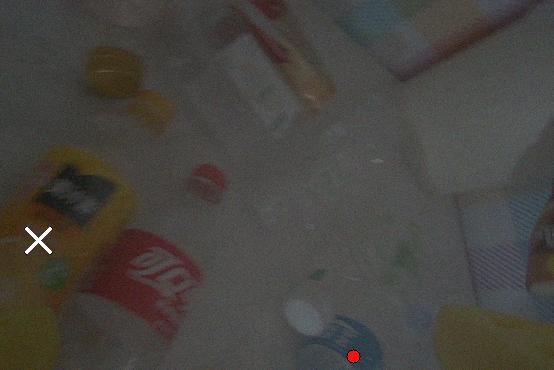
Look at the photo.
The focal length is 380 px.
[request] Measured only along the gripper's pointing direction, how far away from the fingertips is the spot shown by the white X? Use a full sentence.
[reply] Measured along the approach axis, the fingertips are short of the spot shown by the white X by 7.5 cm.
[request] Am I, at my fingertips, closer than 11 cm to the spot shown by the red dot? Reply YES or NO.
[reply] NO
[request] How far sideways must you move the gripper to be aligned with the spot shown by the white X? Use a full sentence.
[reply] The TCP must translate sideways to align with the spot shown by the white X, by 9.4 cm to the left.
